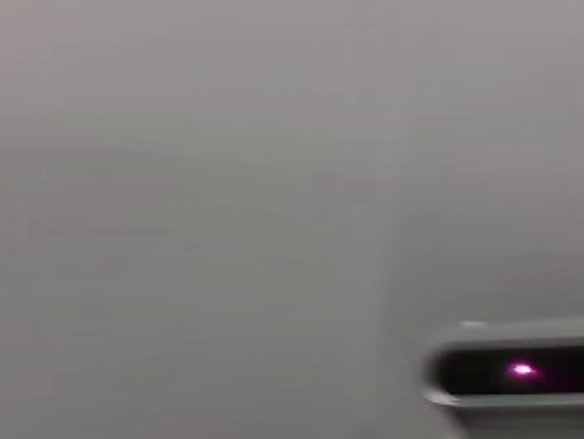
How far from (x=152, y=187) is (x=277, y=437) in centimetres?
20.4

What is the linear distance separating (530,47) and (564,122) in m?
0.06

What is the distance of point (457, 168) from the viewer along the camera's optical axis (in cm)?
88.7

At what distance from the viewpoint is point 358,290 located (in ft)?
2.91

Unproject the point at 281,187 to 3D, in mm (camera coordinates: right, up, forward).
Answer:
(-7, 23, 889)

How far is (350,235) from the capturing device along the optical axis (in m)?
0.89

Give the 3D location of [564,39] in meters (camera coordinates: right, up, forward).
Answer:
(0.186, 0.123, 0.887)

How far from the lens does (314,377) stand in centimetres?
88.7

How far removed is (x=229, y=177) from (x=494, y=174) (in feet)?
0.61

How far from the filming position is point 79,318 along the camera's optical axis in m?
0.89

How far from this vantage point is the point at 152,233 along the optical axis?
0.89m

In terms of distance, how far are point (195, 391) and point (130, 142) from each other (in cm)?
18.7

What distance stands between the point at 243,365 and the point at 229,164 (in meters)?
0.14

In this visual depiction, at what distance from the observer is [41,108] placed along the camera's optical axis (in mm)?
894

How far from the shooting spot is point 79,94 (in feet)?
2.93

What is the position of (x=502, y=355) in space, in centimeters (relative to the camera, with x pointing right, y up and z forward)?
(8.0, -5.2, 47.9)

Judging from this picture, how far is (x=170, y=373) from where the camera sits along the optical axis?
0.89 metres

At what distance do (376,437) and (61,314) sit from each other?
0.25 meters
